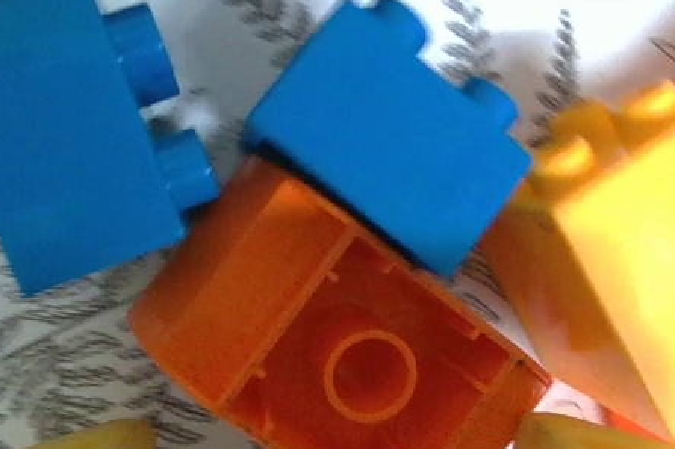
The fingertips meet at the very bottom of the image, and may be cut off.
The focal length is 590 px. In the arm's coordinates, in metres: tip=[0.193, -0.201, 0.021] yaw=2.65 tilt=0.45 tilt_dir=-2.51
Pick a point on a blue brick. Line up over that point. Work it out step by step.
Blue brick: at (415, 150)
Where the gripper would land: (332, 443)
Gap right in the image ≈ 0.006 m
Gap up in the image ≈ 0.044 m
Image right, in the arm's axes = (cos(yaw), sin(yaw)) = (cos(2.65), sin(2.65)) = (-0.882, 0.472)
Image up, in the arm's axes = (-sin(yaw), cos(yaw)) = (-0.472, -0.882)
Move = gap right × image right + gap up × image up = 0.006 × (-0.882, 0.472) + 0.044 × (-0.472, -0.882) = (-0.026, -0.036) m
Target = tip + move = (0.193, -0.201) + (-0.026, -0.036) = (0.167, -0.237) m
Distance to move = √((-0.026)² + (-0.036)²) = 0.044 m
Lined up before moving (within 0.02 m)? 0.044 ≥ 0.02, so no
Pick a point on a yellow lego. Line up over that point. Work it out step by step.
Yellow lego: at (643, 250)
Where the gripper would land: (332, 443)
Gap right in the image ≈ 0.038 m
Gap up in the image ≈ 0.031 m
Image right, in the arm's axes = (cos(yaw), sin(yaw)) = (cos(2.65), sin(2.65)) = (-0.882, 0.472)
Image up, in the arm's axes = (-sin(yaw), cos(yaw)) = (-0.472, -0.882)
Move = gap right × image right + gap up × image up = 0.038 × (-0.882, 0.472) + 0.031 × (-0.472, -0.882) = (-0.048, -0.009) m
Target = tip + move = (0.193, -0.201) + (-0.048, -0.009) = (0.145, -0.210) m
Distance to move = √((-0.048)² + (-0.009)²) = 0.049 m
Lined up before moving (within 0.02 m)? 0.049 ≥ 0.02, so no
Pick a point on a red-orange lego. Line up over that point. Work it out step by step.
Red-orange lego: at (288, 318)
Where the gripper would land: (332, 443)
Gap right in the image ≈ -0.009 m
Gap up in the image ≈ 0.023 m
Image right, in the arm's axes = (cos(yaw), sin(yaw)) = (cos(2.65), sin(2.65)) = (-0.882, 0.472)
Image up, in the arm's axes = (-sin(yaw), cos(yaw)) = (-0.472, -0.882)
Move = gap right × image right + gap up × image up = -0.009 × (-0.882, 0.472) + 0.023 × (-0.472, -0.882) = (-0.003, -0.025) m
Target = tip + move = (0.193, -0.201) + (-0.003, -0.025) = (0.190, -0.226) m
Distance to move = √((-0.003)² + (-0.025)²) = 0.025 m
Lined up before moving (within 0.02 m)? 0.025 ≥ 0.02, so no
